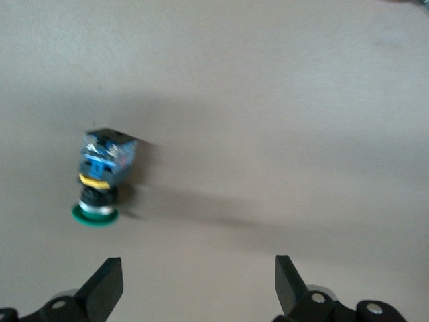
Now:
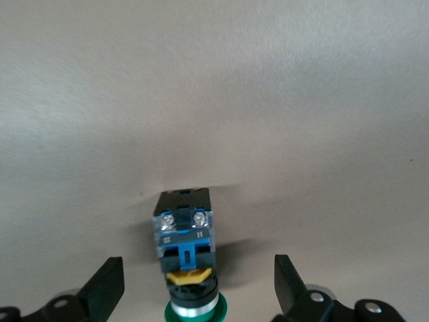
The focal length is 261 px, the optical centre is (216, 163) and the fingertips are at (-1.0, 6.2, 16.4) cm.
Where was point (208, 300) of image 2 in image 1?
[101, 205]
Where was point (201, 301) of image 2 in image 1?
[97, 204]
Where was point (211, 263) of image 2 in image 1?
[109, 180]
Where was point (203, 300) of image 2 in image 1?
[98, 204]
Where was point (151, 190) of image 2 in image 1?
[100, 124]
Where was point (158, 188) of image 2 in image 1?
[105, 124]
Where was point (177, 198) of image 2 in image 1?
[109, 133]
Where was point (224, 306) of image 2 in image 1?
[115, 218]
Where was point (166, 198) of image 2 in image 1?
[104, 131]
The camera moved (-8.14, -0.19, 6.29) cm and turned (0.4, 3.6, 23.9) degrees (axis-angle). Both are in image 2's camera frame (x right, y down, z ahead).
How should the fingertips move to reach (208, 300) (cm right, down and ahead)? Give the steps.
Match in image 1: (101, 205)
Lens distortion: small
Corrected for the turn = (101, 205) rotated by (-0.4, -3.6, -23.9) degrees = (110, 256)
Parallax in x = 110 − 208 = -98 px
Pixels from centre = 110 − 216 = -106 px
Depth = (focal length × move right − pixels from centre × move ahead) ÷ parallax = (261 × (-8.14) − (-106) × 6.29) ÷ (-98) = (-2124.54 − (-666.74)) ÷ (-98) = -1457.8 ÷ (-98) = 14.9 cm
Right of the camera = (x − centre x) × depth ÷ focal length = (208 − 216) × 14.9 ÷ 261 = -0.5 cm
Down from the camera = (y − centre y) × depth ÷ focal length = (300 − 163) × 14.9 ÷ 261 = 7.8 cm
Offset = (right, down, depth) − fingertips = (-0.5, 7.8, 14.9) − (-1.0, 6.2, 16.4) = (0.5, 1.6, -1.5) cm
Is that point where the fingertips would close? maybe
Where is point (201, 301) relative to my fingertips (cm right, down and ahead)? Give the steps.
Match in image 1: (97, 204)
Lens distortion: small
Corrected for the turn = (97, 204) rotated by (-0.4, -3.6, -23.9) degrees = (105, 257)
Parallax in x = 105 − 201 = -96 px
Pixels from centre = 105 − 216 = -111 px
Depth = (focal length × move right − pixels from centre × move ahead) ÷ parallax = (261 × (-8.14) − (-111) × 6.29) ÷ (-96) = (-2124.54 − (-698.19)) ÷ (-96) = -1426.35 ÷ (-96) = 14.9 cm
Right of the camera = (x − centre x) × depth ÷ focal length = (201 − 216) × 14.9 ÷ 261 = -0.9 cm
Down from the camera = (y − centre y) × depth ÷ focal length = (301 − 163) × 14.9 ÷ 261 = 7.9 cm
Offset = (right, down, depth) − fingertips = (-0.9, 7.9, 14.9) − (-1.0, 6.2, 16.4) = (0.1, 1.7, -1.5) cm
Is that point where the fingertips would close? maybe
